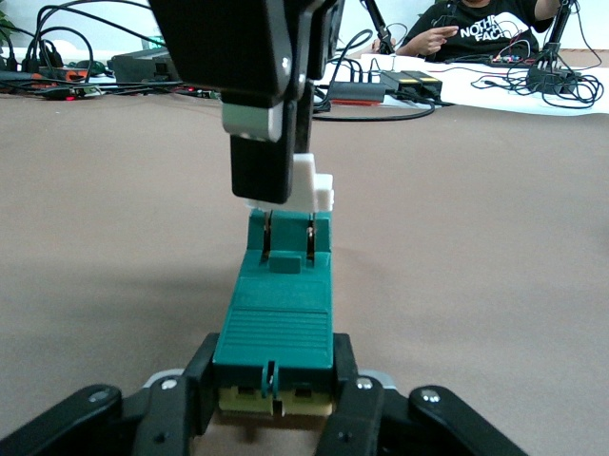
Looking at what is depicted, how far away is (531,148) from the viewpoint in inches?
16.59

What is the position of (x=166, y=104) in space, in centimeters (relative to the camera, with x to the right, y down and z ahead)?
(-21.8, -19.8, 56.6)

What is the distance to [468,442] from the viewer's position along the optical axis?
8.9 cm

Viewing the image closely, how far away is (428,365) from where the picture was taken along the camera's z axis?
163mm

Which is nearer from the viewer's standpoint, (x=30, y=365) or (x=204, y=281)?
(x=30, y=365)

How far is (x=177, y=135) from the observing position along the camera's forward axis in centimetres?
43.5

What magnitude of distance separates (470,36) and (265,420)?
1.526 meters

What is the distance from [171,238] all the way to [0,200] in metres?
0.153

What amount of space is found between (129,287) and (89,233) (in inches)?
2.97

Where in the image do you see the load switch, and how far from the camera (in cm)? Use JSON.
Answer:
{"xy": [277, 313], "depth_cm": 14.7}

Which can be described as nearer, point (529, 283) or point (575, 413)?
point (575, 413)

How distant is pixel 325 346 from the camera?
134mm

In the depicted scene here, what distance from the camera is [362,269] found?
22.2cm

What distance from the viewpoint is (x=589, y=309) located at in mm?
195

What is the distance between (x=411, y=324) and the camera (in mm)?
184

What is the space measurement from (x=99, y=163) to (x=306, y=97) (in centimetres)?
28.6

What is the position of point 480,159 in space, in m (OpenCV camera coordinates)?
(0.183, -0.077, 0.388)

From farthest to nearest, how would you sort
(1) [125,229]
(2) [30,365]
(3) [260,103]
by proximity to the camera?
(1) [125,229] > (2) [30,365] > (3) [260,103]
